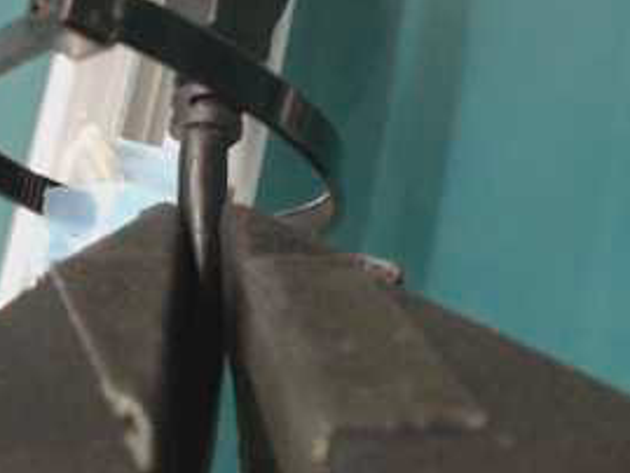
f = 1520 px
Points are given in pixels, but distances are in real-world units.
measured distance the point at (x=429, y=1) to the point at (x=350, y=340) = 142 mm
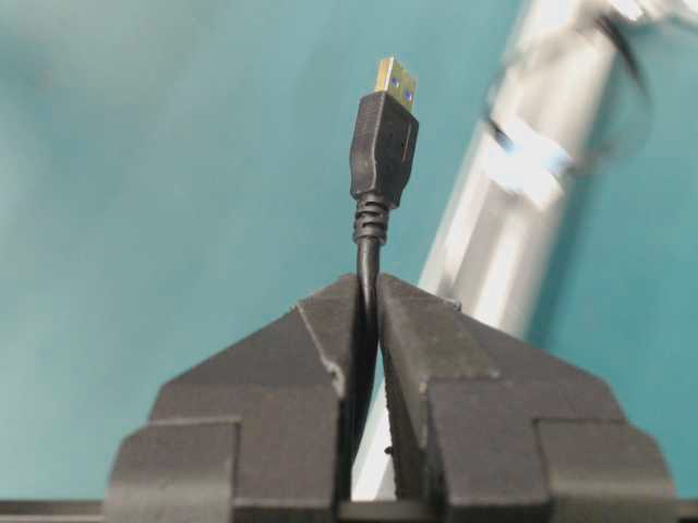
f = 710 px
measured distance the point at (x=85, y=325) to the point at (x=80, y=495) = 51 mm
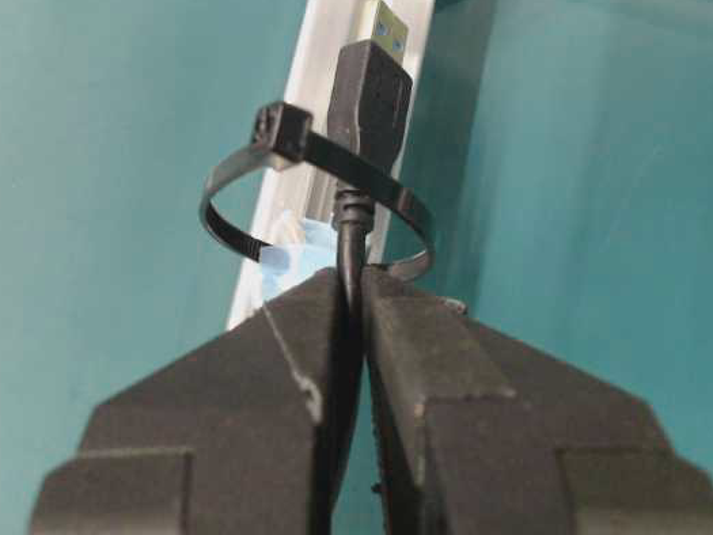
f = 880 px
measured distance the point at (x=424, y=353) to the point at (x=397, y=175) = 133 mm
